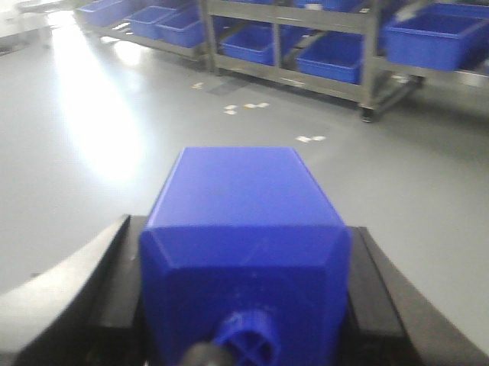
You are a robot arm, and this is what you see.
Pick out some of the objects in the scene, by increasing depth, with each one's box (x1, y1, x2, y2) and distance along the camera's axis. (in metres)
metal shelf rack: [374, 56, 489, 90]; 1.649 m
blue plastic bin: [385, 14, 489, 71]; 1.660 m
metal shelf rack: [201, 0, 381, 108]; 1.916 m
blue plastic bin: [296, 32, 363, 83]; 2.452 m

